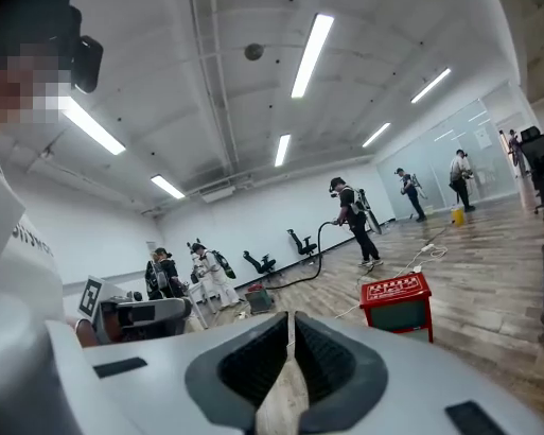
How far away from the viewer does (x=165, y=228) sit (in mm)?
4725

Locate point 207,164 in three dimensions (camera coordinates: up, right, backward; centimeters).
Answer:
(137.2, -168.2, -404.7)

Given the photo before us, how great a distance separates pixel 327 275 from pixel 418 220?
354.1 cm

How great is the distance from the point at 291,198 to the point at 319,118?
8.492 ft

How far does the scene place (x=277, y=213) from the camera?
513.7cm

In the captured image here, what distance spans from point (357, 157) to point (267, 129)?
3635mm

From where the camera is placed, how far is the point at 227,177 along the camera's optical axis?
162.84 inches

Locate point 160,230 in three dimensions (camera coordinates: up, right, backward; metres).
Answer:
(-0.352, -3.569, -4.687)

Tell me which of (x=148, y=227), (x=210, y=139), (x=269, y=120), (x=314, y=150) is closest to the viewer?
(x=210, y=139)

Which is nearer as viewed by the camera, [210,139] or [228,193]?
[210,139]

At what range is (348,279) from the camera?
221.8 cm

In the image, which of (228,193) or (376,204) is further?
(376,204)

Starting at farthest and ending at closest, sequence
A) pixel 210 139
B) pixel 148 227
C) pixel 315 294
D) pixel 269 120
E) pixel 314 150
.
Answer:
pixel 314 150 → pixel 148 227 → pixel 269 120 → pixel 210 139 → pixel 315 294

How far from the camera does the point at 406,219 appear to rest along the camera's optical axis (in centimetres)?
460.8

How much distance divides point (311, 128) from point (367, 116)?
6.973 ft

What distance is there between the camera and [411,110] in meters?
3.44

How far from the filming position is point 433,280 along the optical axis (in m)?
1.10

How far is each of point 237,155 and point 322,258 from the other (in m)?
3.70

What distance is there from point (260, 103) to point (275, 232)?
11.420ft

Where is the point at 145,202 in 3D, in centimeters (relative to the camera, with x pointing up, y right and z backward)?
(48.3, -344.0, -388.7)

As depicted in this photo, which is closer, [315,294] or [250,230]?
[315,294]

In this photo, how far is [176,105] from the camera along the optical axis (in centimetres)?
218.1

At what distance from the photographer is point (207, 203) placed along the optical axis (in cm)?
502.8
